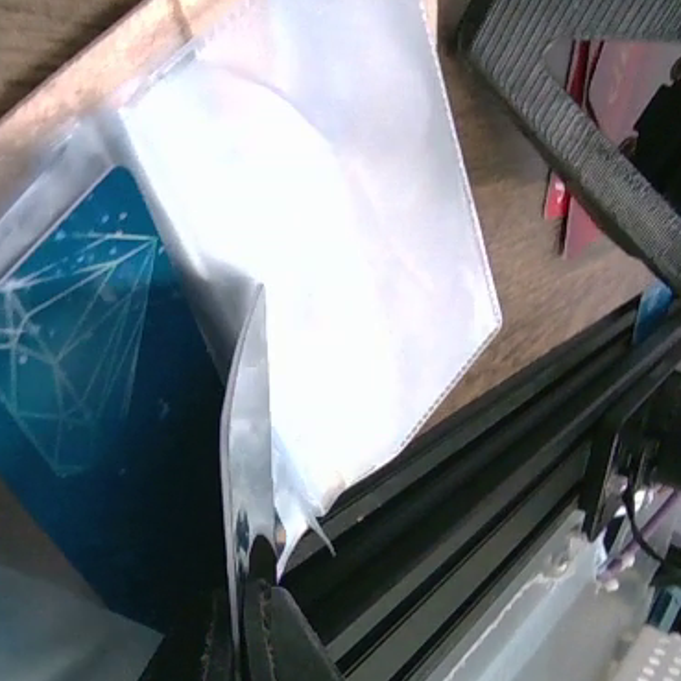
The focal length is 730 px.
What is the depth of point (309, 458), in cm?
14.1
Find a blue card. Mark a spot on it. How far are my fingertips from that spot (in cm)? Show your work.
Where the fingertips would meet: at (239, 629), depth ~ 9.5 cm
Blue card: at (76, 379), depth ~ 9.6 cm
Forward = object depth - fingertip depth = 9.6 - 9.5 = 0.1 cm
Right of the fingertips ~ -2.2 cm
Down from the fingertips ~ -3.3 cm
Distance = sqrt(forward**2 + right**2 + down**2) = sqrt(0.1**2 + (-2.2)**2 + (-3.3)**2) = 4.0 cm
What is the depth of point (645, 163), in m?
0.17
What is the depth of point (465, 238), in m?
0.17
